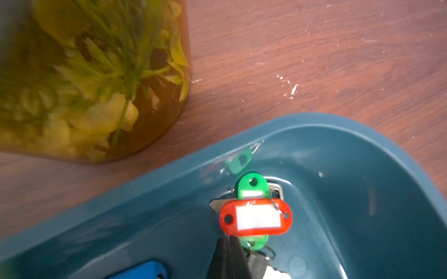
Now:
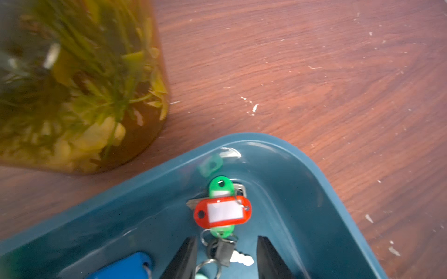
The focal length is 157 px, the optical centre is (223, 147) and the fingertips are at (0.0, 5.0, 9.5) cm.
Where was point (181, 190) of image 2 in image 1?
[204, 188]
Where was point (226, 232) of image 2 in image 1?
[258, 243]
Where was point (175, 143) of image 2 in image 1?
[197, 130]
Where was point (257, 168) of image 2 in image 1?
[299, 165]
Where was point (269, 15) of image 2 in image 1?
out of view
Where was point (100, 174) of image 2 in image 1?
[109, 164]
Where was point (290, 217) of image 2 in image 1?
[340, 229]
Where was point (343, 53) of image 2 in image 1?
[407, 22]
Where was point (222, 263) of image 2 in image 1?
out of view
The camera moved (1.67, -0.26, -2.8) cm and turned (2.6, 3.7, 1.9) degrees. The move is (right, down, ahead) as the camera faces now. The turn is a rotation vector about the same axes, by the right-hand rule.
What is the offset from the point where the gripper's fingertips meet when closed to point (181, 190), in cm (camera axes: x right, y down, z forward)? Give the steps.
Same point in image 1: (204, 188)
Lens distortion: small
Without the rotation = (204, 188) rotated by (-2.6, -3.7, -1.9) degrees = (195, 197)
Disparity in x = 195 - 181 = 14 px
Pixels from centre = 195 - 223 = -28 px
Depth = (focal length * move right - pixels from centre * move ahead) / disparity = (157 * 1.67 - (-28) * (-2.8)) / 14 = (262.19 - 78.4) / 14 = 183.79 / 14 = 13.1 cm
Right of the camera ~ -3.5 cm
Down from the camera ~ 3.3 cm
Offset = (right, down, depth) - fingertips = (-3.5, 3.3, 13.1) - (0.0, 5.0, 9.5) = (-3.5, -1.7, 3.6) cm
Is that point where the fingertips would close? no
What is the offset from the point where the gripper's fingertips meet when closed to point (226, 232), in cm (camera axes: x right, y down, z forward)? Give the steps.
Same point in image 1: (258, 243)
Lens distortion: small
Without the rotation = (258, 243) rotated by (-2.6, -3.7, -1.9) degrees = (252, 251)
Disparity in x = 252 - 226 = 26 px
Pixels from centre = 252 - 223 = 29 px
Depth = (focal length * move right - pixels from centre * move ahead) / disparity = (157 * 1.67 - 29 * (-2.8)) / 26 = (262.19 - (-81.2)) / 26 = 343.39 / 26 = 13.2 cm
Right of the camera ~ 0.2 cm
Down from the camera ~ 6.7 cm
Offset = (right, down, depth) - fingertips = (0.2, 6.7, 13.2) - (0.0, 5.0, 9.5) = (0.2, 1.7, 3.7) cm
Is that point where the fingertips would close? no
